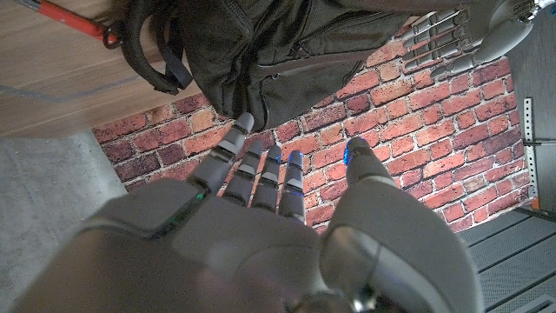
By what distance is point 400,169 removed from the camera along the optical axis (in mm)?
799

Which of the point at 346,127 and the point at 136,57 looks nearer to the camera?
the point at 136,57

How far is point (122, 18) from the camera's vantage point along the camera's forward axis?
0.844 ft

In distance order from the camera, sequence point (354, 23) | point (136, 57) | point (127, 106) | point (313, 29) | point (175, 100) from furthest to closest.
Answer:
1. point (175, 100)
2. point (127, 106)
3. point (136, 57)
4. point (354, 23)
5. point (313, 29)

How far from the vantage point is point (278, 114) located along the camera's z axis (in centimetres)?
34.0

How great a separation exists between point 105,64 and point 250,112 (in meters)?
0.28

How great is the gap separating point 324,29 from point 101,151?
0.94m

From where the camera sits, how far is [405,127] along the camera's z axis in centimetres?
78.0

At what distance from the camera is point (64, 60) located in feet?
0.98

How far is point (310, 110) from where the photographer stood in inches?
28.98

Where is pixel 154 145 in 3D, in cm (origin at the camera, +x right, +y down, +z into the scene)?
(-45.6, -5.9, 69.0)

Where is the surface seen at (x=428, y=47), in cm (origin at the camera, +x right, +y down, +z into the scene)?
(30.6, -22.3, 40.1)

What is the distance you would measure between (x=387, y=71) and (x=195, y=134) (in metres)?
0.77

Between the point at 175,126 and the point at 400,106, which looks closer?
the point at 175,126

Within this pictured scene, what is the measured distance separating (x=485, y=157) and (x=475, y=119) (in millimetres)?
164

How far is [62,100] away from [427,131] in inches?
44.57

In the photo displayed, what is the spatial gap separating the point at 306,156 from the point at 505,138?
885 mm

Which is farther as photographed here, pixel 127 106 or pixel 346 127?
pixel 346 127

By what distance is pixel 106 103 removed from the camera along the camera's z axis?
1.628 ft

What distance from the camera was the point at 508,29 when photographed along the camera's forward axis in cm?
29.5

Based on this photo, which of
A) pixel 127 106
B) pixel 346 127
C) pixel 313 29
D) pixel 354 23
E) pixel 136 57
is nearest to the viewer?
pixel 313 29

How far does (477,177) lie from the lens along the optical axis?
847 millimetres

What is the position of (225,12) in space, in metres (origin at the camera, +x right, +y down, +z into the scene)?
(-0.046, -0.113, 0.157)
